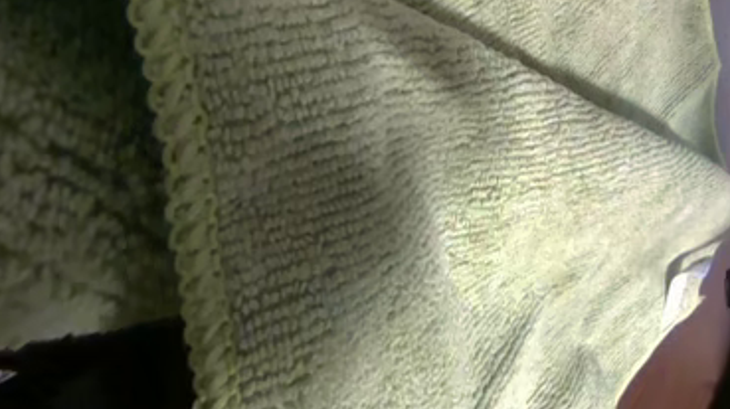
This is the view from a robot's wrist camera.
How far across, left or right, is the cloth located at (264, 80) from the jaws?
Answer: The horizontal offset in the image from the tool tip to the cloth located at (264, 80) is 20 mm left.
